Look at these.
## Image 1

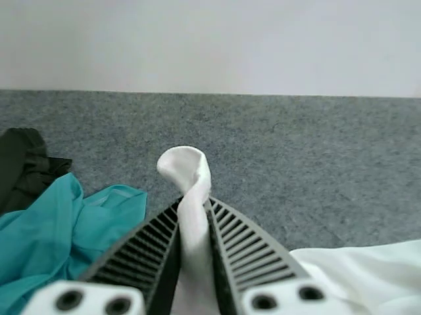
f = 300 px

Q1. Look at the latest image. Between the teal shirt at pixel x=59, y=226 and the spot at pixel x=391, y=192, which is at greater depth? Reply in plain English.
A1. I think the spot at pixel x=391, y=192.

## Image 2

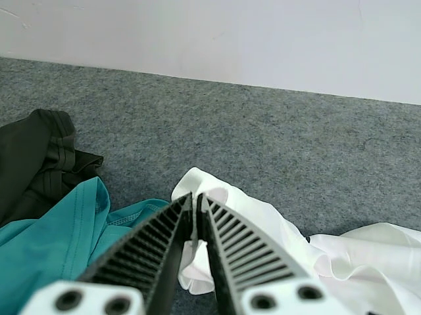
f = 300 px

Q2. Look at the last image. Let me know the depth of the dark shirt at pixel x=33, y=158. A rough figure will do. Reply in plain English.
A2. The dark shirt at pixel x=33, y=158 sits about 0.30 m away.

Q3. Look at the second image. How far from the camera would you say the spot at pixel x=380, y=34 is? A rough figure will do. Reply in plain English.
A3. The camera is 0.36 m from the spot at pixel x=380, y=34.

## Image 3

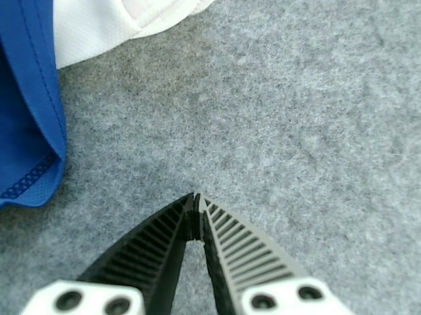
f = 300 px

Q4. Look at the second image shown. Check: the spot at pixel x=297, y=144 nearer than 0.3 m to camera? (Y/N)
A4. N

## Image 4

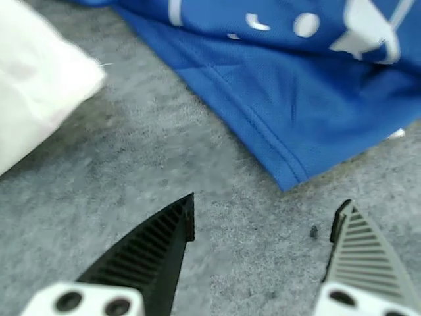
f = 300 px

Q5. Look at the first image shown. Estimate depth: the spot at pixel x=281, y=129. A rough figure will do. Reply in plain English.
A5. 0.49 m, roughly.

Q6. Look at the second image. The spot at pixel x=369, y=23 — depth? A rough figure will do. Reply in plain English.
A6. I'd estimate 0.35 m.

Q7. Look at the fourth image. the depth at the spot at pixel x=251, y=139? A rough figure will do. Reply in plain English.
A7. I'd estimate 0.17 m.

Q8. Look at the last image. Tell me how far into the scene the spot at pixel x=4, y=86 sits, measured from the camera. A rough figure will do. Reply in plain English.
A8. I'd estimate 0.15 m.

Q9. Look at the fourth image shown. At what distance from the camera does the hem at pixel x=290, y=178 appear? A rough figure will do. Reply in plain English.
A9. Depth: 0.16 m.

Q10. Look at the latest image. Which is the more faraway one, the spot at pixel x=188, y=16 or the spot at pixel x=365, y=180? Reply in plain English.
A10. The spot at pixel x=365, y=180 is more distant.

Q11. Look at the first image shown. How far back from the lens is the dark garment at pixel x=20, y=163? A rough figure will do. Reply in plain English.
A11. Maybe 0.38 m.

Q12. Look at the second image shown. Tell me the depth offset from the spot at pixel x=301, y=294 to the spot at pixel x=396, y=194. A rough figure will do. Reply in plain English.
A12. 0.26 m more distance.

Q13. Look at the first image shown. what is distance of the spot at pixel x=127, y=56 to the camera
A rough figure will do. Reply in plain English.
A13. It's roughly 0.50 m from the lens.

